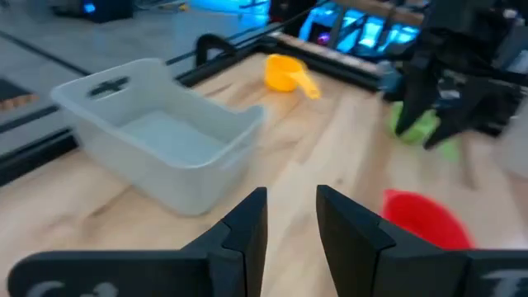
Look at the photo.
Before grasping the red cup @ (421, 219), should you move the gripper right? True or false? True.
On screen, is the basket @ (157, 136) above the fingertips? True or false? True.
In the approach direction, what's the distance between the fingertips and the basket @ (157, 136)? 0.251 m.
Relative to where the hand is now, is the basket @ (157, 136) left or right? Left.
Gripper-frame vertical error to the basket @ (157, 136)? 0.050 m down.
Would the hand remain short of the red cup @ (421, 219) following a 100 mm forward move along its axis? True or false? True.
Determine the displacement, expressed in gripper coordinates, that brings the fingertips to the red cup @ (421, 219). 0.159 m right; 0.114 m down; 0.152 m forward.
